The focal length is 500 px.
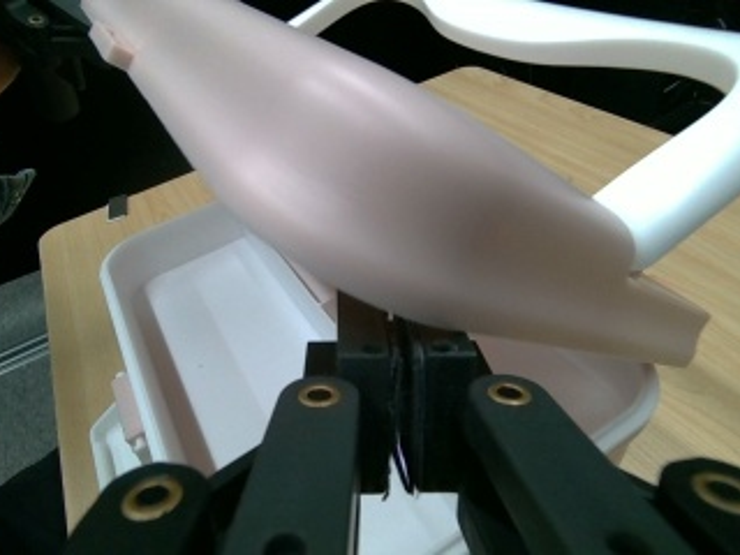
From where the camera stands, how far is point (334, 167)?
7.3cm

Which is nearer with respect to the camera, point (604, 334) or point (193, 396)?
point (604, 334)

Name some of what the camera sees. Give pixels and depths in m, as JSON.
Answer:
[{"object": "lid", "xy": [375, 197], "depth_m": 0.073}]

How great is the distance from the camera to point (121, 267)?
0.254m

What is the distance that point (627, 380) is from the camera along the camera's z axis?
0.550 ft

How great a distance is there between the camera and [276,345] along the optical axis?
229 mm

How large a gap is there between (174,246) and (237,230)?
36mm

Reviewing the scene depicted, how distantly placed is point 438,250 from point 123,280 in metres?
0.222

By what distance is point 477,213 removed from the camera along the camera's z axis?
3.00 inches

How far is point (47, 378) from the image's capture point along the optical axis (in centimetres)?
141.8

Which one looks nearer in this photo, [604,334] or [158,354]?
[604,334]

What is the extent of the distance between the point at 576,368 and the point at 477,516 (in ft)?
0.427

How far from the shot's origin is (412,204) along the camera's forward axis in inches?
2.90

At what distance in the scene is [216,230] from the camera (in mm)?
281

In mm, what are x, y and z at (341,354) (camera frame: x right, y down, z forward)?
(-5, 12, 77)

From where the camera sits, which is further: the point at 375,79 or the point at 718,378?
the point at 718,378

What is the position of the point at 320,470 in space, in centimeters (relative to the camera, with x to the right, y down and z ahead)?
(-0.6, 2.2, 5.6)

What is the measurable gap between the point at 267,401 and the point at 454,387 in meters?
0.144
